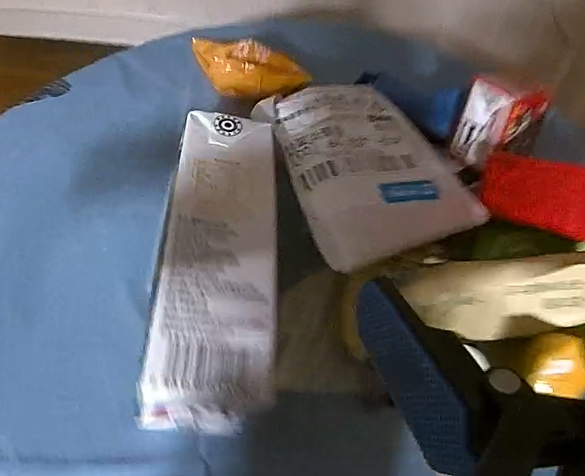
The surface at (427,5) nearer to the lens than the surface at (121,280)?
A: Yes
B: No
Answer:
B
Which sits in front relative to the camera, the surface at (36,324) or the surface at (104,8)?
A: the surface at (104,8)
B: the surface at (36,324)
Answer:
B
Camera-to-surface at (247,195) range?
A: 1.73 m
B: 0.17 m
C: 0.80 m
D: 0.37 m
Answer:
B
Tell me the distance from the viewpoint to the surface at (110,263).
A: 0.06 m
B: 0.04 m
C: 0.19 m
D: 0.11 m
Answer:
C
